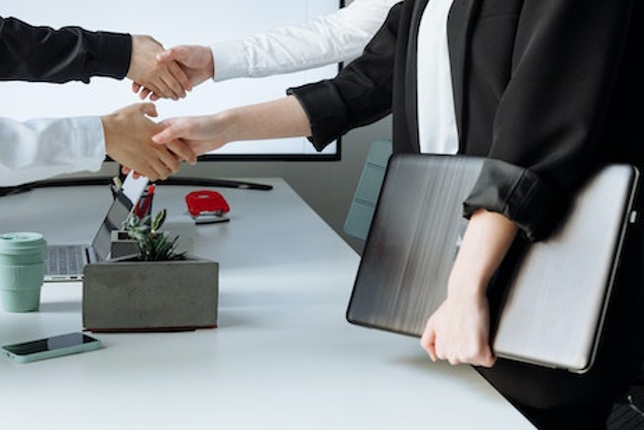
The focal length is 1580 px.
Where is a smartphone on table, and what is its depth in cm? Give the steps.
Pixel: (50, 347)
Edges: (2, 354), (99, 341)
Size in the image = √((99 - 2)² + (354 - 341)²) = 98 px
Actual size ≈ 14.1 cm
Distance = focal length · actual size / size in the image = 1580 · 14.1 / 98 = 227.3 cm
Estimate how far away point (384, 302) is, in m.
2.256
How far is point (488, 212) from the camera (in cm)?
207.7
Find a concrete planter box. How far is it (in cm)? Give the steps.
Pixel: (149, 295)
Edges: (82, 298), (216, 292)
Size in the image = √((216 - 82)² + (298 - 292)²) = 134 px
Actual size ≈ 20.2 cm
Distance = focal length · actual size / size in the image = 1580 · 20.2 / 134 = 238.2 cm
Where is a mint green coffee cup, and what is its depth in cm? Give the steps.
Pixel: (20, 269)
Edges: (18, 233), (21, 311)
Size in the image = √((21 - 18)² + (311 - 233)²) = 78 px
Actual size ≈ 12.3 cm
Distance = focal length · actual size / size in the image = 1580 · 12.3 / 78 = 249.2 cm
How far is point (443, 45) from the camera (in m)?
2.268
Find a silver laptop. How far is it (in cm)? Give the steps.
Pixel: (527, 277)
Edges: (366, 244), (614, 274)
Size in the image = √((614 - 366)² + (274 - 244)²) = 250 px
Actual size ≈ 32.6 cm
Distance = focal length · actual size / size in the image = 1580 · 32.6 / 250 = 206.0 cm
